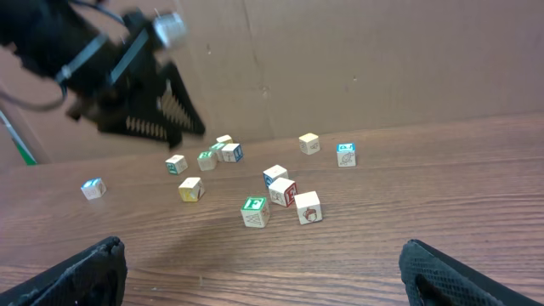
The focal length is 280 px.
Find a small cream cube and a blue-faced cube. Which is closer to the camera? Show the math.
Small cream cube: pixel (191, 187), depth ≈ 47.1 cm
Blue-faced cube: pixel (93, 188), depth ≈ 56.3 cm
Comparison: 47.1 < 56.3
Closer to the camera: small cream cube
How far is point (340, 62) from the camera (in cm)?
55.3
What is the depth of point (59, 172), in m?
0.761
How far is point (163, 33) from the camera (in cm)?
26.9
